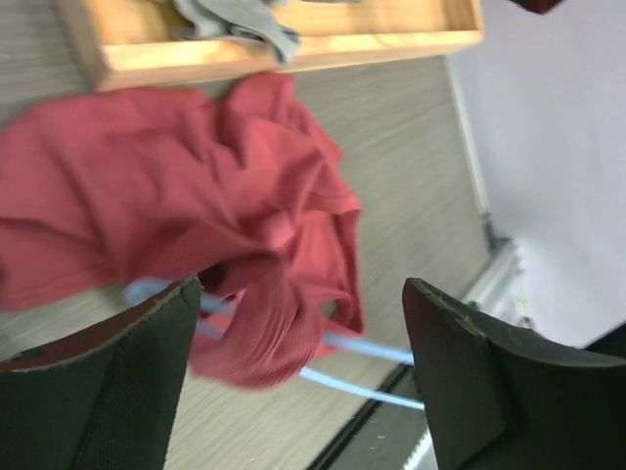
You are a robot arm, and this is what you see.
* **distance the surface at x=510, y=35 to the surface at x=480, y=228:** 32.4 centimeters
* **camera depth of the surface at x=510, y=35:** 62.9 centimeters
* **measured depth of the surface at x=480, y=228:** 68.5 centimeters
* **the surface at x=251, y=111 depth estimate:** 34.2 centimeters
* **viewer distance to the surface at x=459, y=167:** 63.7 centimeters
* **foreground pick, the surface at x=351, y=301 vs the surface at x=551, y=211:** the surface at x=351, y=301
